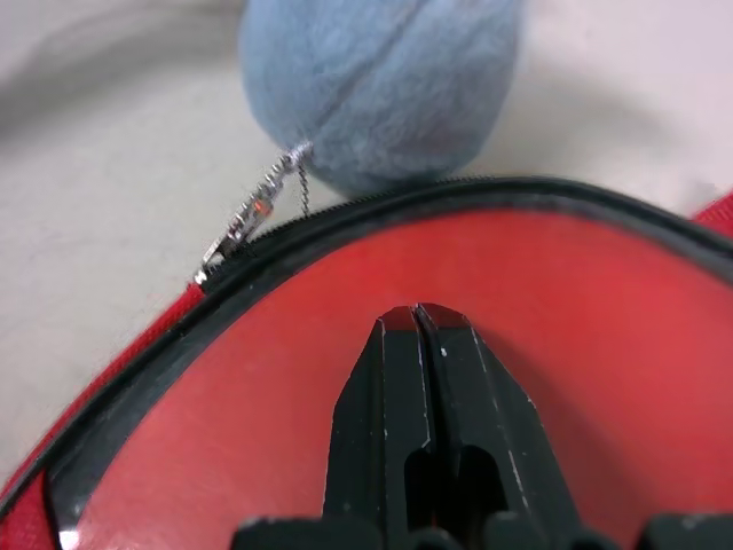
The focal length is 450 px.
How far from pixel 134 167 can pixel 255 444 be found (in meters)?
0.129

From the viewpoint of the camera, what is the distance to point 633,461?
8.5cm

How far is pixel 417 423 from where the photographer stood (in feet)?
0.204

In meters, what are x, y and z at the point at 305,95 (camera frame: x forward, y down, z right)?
(0.100, -0.040, -0.012)

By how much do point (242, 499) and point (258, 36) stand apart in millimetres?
98

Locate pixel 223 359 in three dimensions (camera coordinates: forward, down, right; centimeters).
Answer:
(10.3, 1.9, -3.1)

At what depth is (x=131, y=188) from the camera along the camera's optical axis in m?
0.167

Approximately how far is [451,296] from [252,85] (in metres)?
0.070

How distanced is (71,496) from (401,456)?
0.247 feet

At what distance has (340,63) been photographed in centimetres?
9.3

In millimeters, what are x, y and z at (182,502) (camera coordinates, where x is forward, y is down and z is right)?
(89, 45, -35)

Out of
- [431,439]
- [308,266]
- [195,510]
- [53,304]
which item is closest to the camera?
[431,439]

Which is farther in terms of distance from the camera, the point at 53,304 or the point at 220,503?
the point at 53,304

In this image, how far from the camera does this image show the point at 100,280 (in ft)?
0.473

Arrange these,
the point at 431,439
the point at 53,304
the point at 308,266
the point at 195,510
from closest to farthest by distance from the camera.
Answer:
the point at 431,439 → the point at 195,510 → the point at 308,266 → the point at 53,304

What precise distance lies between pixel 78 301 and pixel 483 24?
138 mm

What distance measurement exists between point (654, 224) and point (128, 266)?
0.152 meters

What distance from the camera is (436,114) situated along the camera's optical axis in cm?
10.1

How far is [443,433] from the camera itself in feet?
0.207

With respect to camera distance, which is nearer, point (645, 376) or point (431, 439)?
point (431, 439)

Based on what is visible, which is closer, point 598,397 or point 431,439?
point 431,439

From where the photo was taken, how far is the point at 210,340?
10.5cm

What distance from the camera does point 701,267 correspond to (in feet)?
0.344
